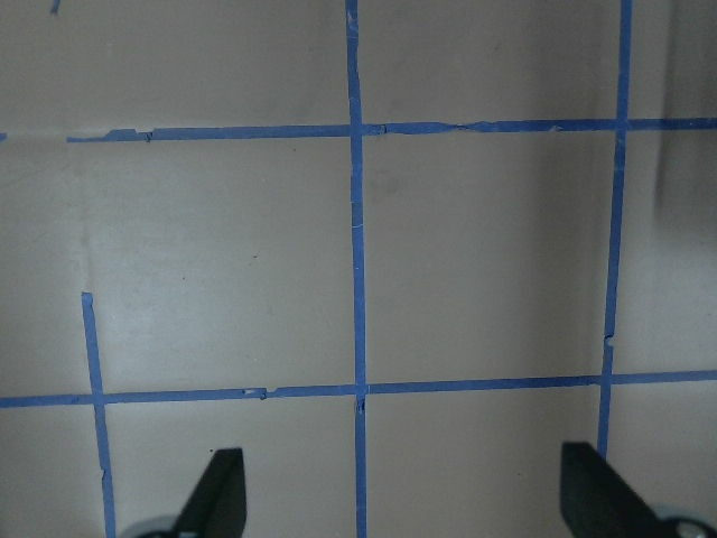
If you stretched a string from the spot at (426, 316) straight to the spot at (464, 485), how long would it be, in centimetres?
Measured point to point, the spot at (426, 316) and the spot at (464, 485) are 18.1 cm apart.
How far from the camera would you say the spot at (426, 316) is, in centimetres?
Along the camera's viewing axis, the spot at (426, 316) is 48.9 cm out.
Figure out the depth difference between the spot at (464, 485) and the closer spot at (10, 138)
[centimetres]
Behind the spot at (10, 138), at a greater camera distance, sits the spot at (464, 485), by 7.4 cm.
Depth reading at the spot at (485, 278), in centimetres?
The camera's distance to the spot at (485, 278) comes out to 48.5 cm.
